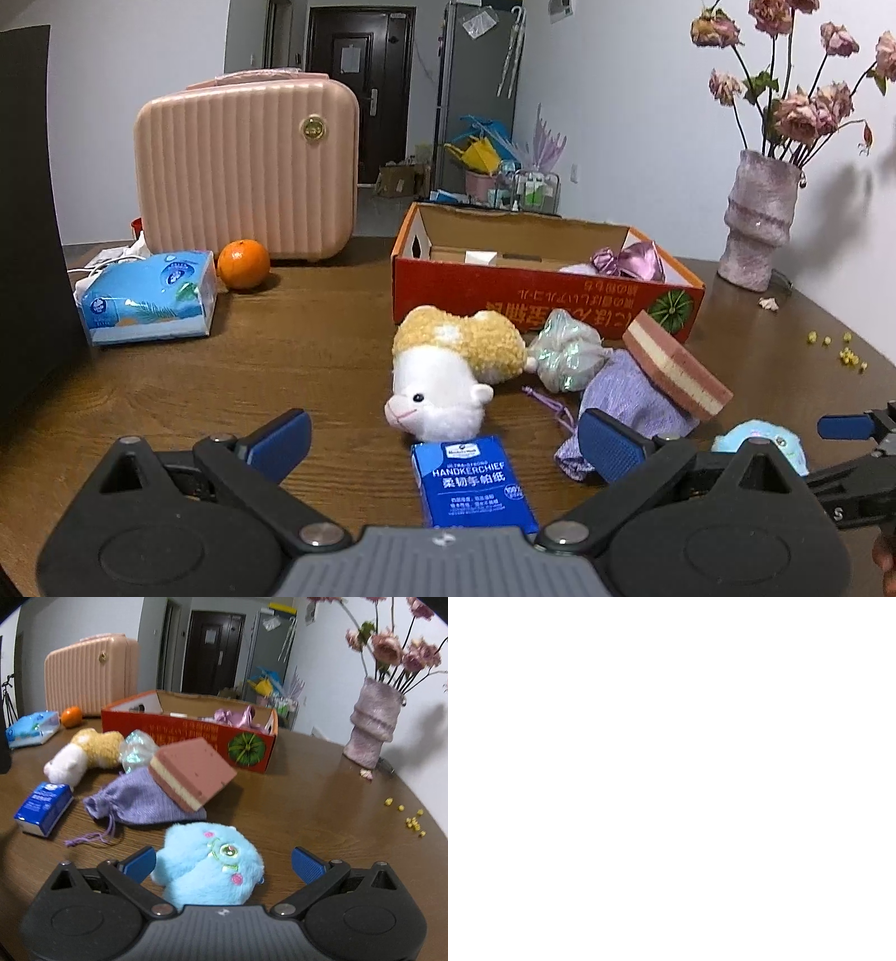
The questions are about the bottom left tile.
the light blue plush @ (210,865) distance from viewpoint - 0.15 metres
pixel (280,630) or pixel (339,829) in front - Pixel (339,829)
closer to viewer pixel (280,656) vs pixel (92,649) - Pixel (92,649)
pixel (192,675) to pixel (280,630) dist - 2.57 metres
